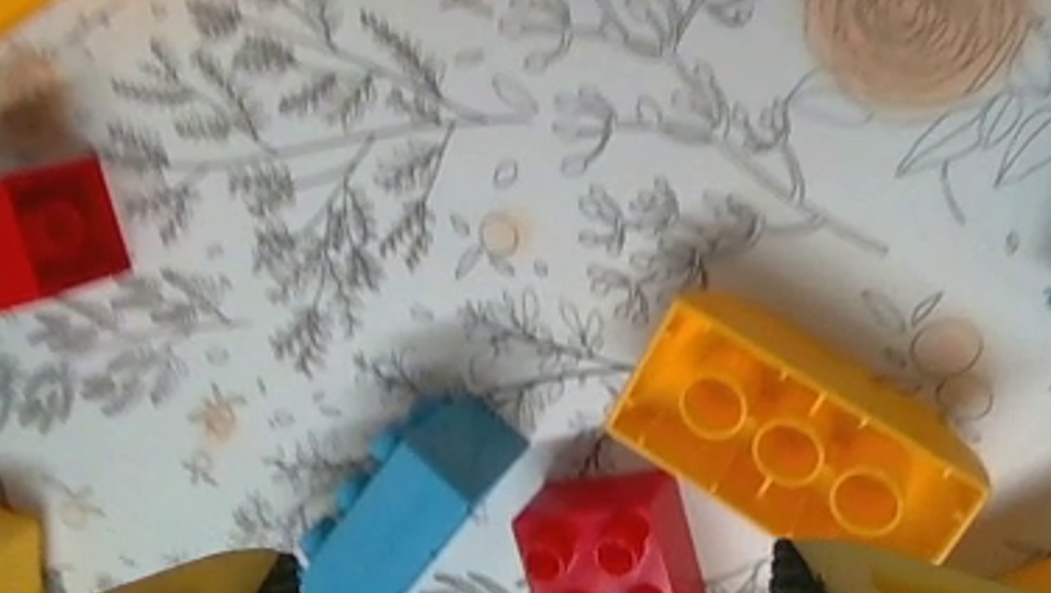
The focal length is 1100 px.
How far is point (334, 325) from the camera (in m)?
0.26
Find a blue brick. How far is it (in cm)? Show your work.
Position in the image: (443, 460)
Opposite edges: (342, 495), (429, 566)
Size in the image = √((429 - 342)² + (566 - 495)²) = 112 px
Actual size ≈ 2.4 cm
Depth = focal length · actual size / size in the image = 1100 · 2.4 / 112 = 23.6 cm
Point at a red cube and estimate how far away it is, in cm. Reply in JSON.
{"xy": [26, 236], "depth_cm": 25.6}
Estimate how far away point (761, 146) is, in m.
0.21
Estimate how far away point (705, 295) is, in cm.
21.3
